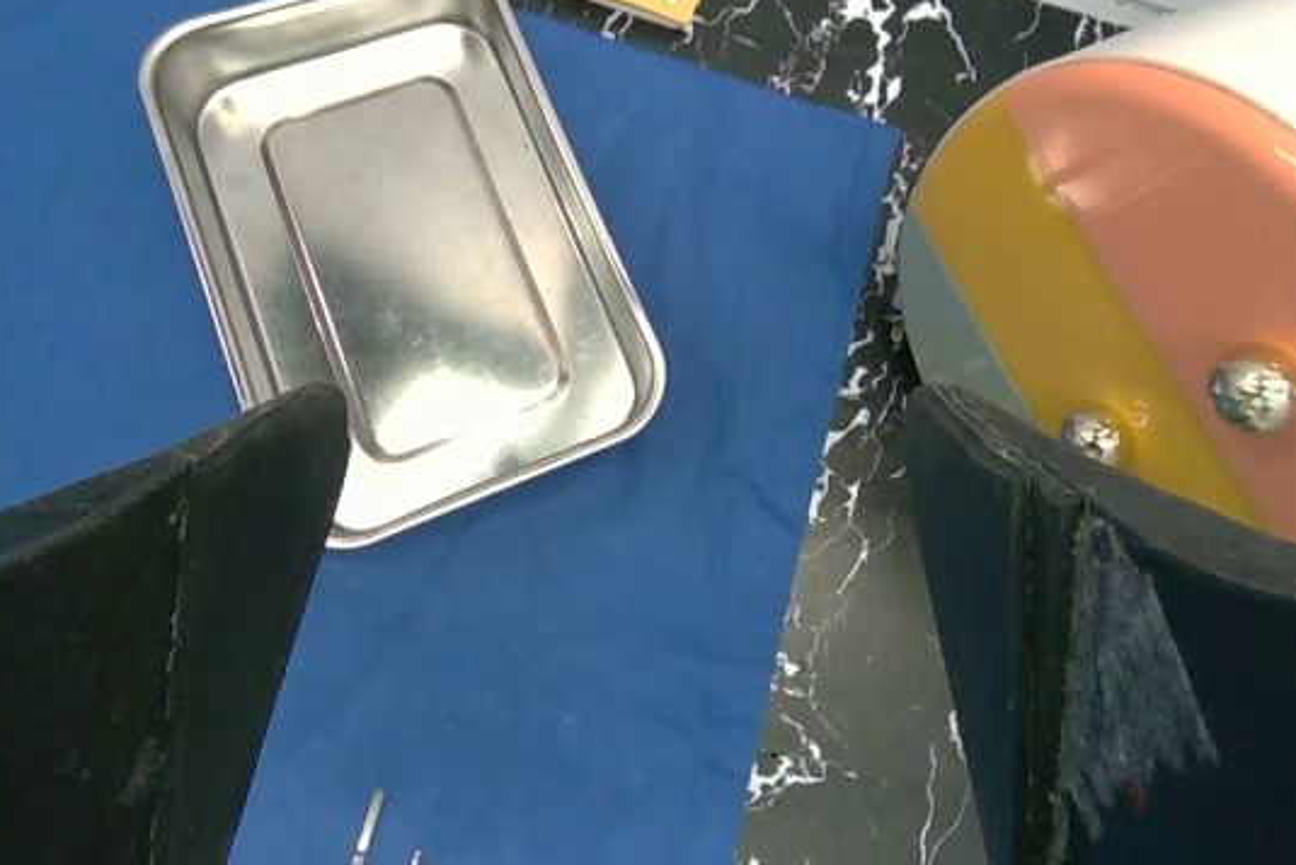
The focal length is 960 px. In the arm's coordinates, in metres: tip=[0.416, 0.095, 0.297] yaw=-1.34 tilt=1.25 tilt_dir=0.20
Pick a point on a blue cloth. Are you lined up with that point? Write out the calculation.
Blue cloth: at (541, 665)
Where the gripper would land, going straight down: (579, 560)
Gap right in the picture ≈ -0.014 m
Gap up in the picture ≈ -0.041 m
Picture right, in the arm's axes = (cos(yaw), sin(yaw)) = (cos(-1.34), sin(-1.34)) = (0.229, -0.973)
Picture up, in the arm's axes = (-sin(yaw), cos(yaw)) = (0.973, 0.229)
Move = gap right × picture right + gap up × picture up = -0.014 × (0.229, -0.973) + (-0.041) × (0.973, 0.229) = (-0.043, 0.004) m
Target = tip + move = (0.416, 0.095) + (-0.043, 0.004) = (0.373, 0.099) m
Length of the move = √((-0.043)² + 0.004²) = 0.043 m
Lined up (within 0.02 m)? 0.043 ≥ 0.02, so no
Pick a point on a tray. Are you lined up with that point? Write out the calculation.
Tray: at (400, 245)
Where the gripper would land, going straight down: (579, 560)
Gap right in the picture ≈ -0.083 m
Gap up in the picture ≈ 0.139 m
Picture right, in the arm's axes = (cos(yaw), sin(yaw)) = (cos(-1.34), sin(-1.34)) = (0.229, -0.973)
Picture up, in the arm's axes = (-sin(yaw), cos(yaw)) = (0.973, 0.229)
Move = gap right × picture right + gap up × picture up = -0.083 × (0.229, -0.973) + 0.139 × (0.973, 0.229) = (0.116, 0.113) m
Target = tip + move = (0.416, 0.095) + (0.116, 0.113) = (0.532, 0.208) m
Length of the move = √(0.116² + 0.113²) = 0.162 m
Lined up (within 0.02 m)? 0.162 ≥ 0.02, so no
